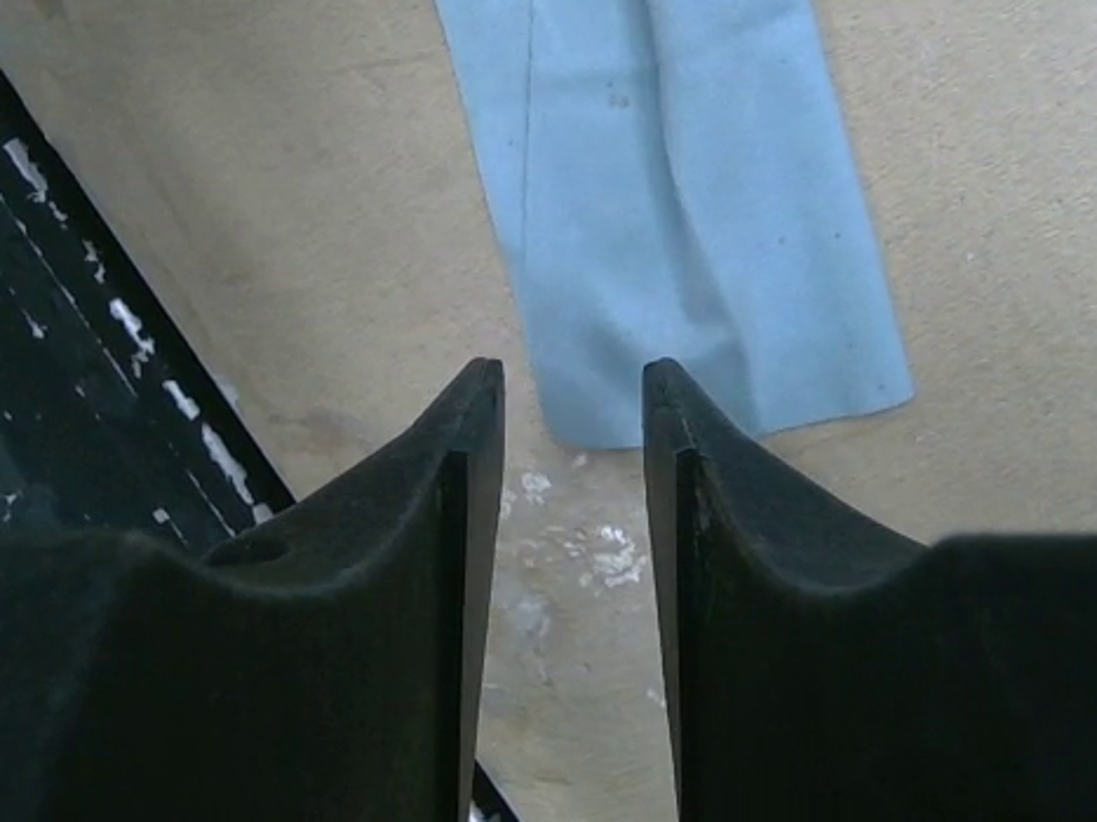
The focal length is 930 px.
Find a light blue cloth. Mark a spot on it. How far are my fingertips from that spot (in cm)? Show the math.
Where the fingertips would meet: at (572, 378), depth: about 15.0 cm
Light blue cloth: at (670, 179), depth: about 16.4 cm
Forward = object depth - fingertip depth = 16.4 - 15.0 = 1.4 cm
Right of the fingertips: about 1.7 cm
Down from the fingertips: about -3.4 cm
Straight-line distance = sqrt(forward^2 + right^2 + down^2) = sqrt(1.4^2 + 1.7^2 + (-3.4)^2) = 4.1 cm
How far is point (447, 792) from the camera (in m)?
0.09
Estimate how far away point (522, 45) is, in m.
0.17
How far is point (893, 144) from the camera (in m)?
0.16
